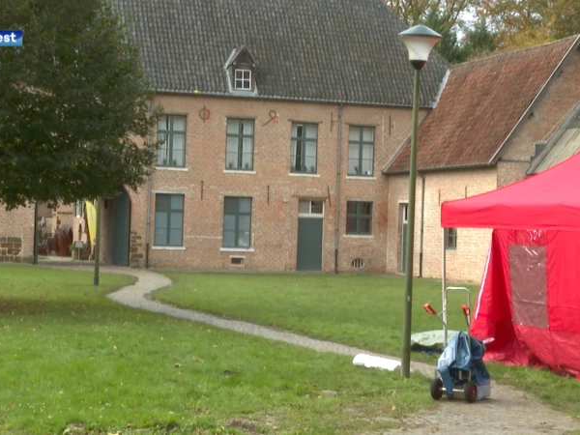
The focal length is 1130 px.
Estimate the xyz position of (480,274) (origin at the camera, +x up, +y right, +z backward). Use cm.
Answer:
(-174, 588, -3491)

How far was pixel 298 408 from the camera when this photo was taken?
35.2 ft

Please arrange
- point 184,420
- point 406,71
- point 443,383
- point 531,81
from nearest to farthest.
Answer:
point 184,420 < point 443,383 < point 531,81 < point 406,71

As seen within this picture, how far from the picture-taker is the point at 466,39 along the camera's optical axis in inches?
1994

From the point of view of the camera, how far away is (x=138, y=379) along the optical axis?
11749 mm

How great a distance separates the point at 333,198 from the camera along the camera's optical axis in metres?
41.9

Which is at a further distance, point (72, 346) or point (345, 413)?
point (72, 346)

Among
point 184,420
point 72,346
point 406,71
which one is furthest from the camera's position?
point 406,71

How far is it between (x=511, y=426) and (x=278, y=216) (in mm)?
31269

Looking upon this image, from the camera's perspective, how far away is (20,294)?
23.9 m

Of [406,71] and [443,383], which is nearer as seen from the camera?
[443,383]

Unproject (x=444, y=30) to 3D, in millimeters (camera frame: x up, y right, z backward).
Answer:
(7979, 6575, -48301)

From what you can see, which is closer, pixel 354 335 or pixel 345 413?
pixel 345 413

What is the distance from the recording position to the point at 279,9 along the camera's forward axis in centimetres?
4281

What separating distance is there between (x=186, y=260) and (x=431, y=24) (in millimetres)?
15827

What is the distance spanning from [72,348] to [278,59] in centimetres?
2838

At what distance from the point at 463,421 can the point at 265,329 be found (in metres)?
8.04

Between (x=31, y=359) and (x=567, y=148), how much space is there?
946 inches

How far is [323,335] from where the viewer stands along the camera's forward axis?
56.7 ft

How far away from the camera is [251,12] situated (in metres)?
42.4

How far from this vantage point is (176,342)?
1506cm

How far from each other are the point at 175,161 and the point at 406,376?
28.6m

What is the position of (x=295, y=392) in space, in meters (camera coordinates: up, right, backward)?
(-1.78, 0.05, -11.49)
